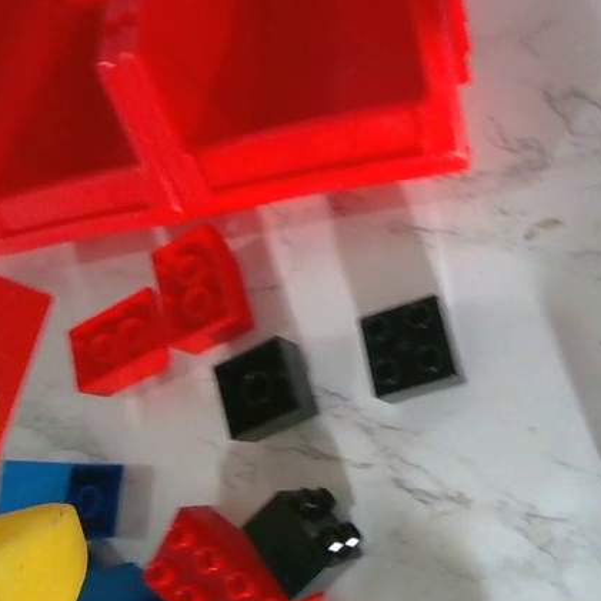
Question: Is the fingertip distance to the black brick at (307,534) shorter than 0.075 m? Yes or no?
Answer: no

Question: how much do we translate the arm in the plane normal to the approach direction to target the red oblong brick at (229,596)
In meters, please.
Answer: It needs 0.047 m to the left and 0.100 m down.

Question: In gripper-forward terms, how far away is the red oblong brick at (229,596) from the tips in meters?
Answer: About 0.070 m, forward only.

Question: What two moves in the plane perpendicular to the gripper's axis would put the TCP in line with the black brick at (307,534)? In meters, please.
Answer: To center the black brick at (307,534) on the tool axis, the gripper moves 0.018 m to the left and 0.070 m down.

